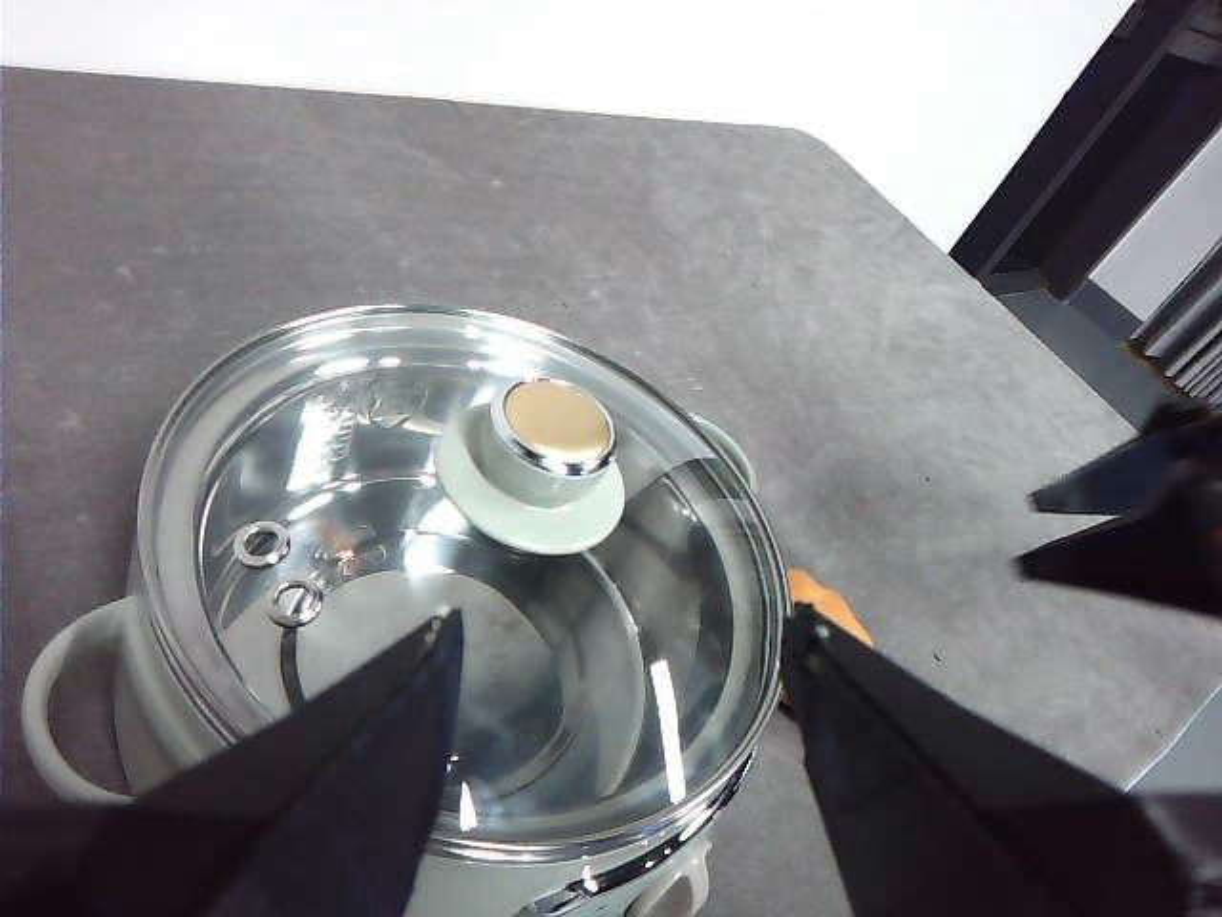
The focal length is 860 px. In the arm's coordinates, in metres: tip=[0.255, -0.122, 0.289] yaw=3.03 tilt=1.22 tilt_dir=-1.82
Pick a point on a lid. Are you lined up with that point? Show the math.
Lid: at (604, 597)
Going straight down, the gripper lands: below the image
Error right in the image ~ 0.070 m
Error up in the image ~ 0.195 m
Image right, in the arm's axes = (cos(yaw), sin(yaw)) = (cos(3.03), sin(3.03)) = (-0.994, 0.111)
Image up, in the arm's axes = (-sin(yaw), cos(yaw)) = (-0.111, -0.994)
Move = error right * image right + error up * image up = 0.070 * (-0.994, 0.111) + 0.195 * (-0.111, -0.994) = (-0.091, -0.186) m
New position = tip + move = (0.255, -0.122) + (-0.091, -0.186) = (0.164, -0.308) m
Distance to move = sqrt((-0.091)**2 + (-0.186)**2) = 0.207 m
Lined up (within 0.02 m)? 0.207 >= 0.02, so no
